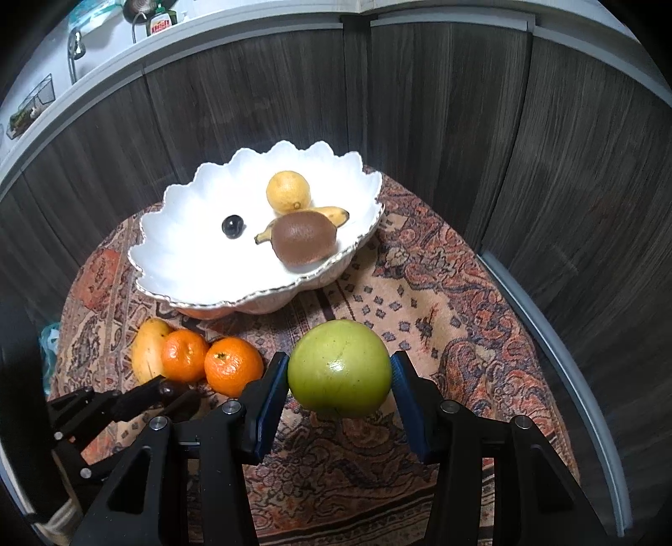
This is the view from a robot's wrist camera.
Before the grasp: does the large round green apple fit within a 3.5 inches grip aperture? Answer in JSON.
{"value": true}
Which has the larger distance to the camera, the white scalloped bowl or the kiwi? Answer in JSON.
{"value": "white scalloped bowl"}
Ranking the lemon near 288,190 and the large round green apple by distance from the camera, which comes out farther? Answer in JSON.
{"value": "lemon"}
